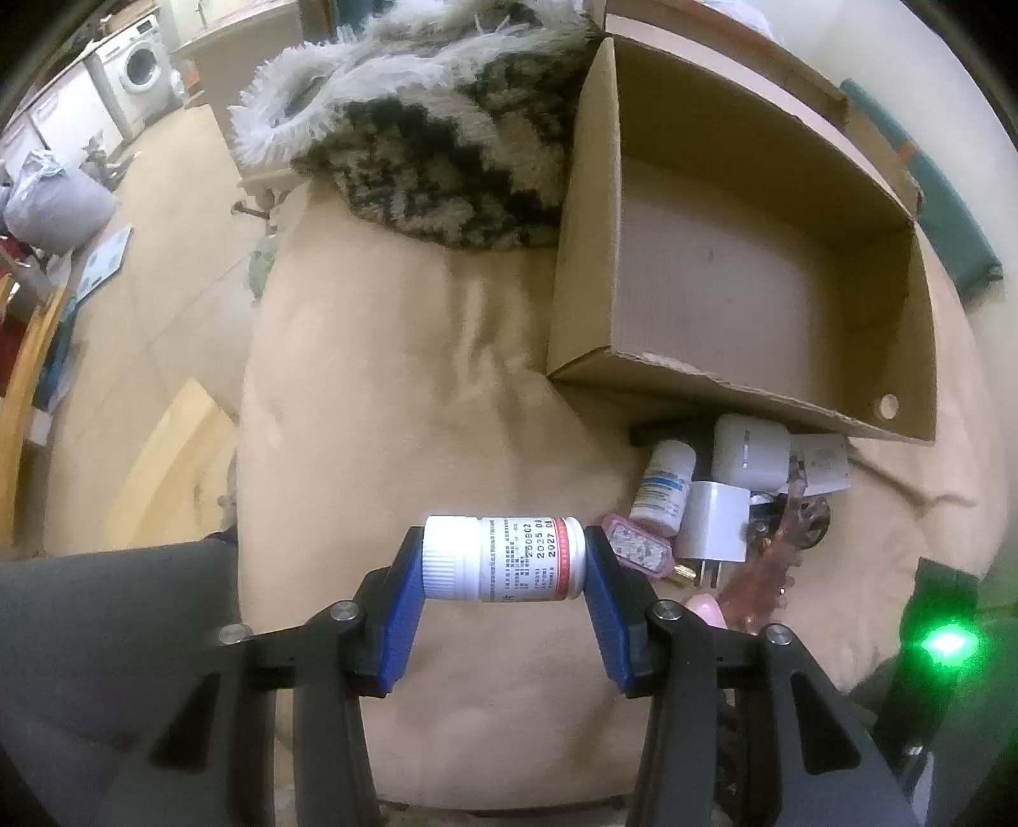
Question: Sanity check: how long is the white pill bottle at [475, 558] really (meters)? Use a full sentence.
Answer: Based on the photo, the length of the white pill bottle at [475, 558] is estimated at 0.045 meters.

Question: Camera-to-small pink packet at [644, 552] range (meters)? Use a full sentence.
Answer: The range from the camera to the small pink packet at [644, 552] is 0.179 meters.

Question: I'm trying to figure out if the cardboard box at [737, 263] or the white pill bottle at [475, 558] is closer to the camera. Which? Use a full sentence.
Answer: Of the two, the cardboard box at [737, 263] and the white pill bottle at [475, 558], the one nearest the camera is the white pill bottle.

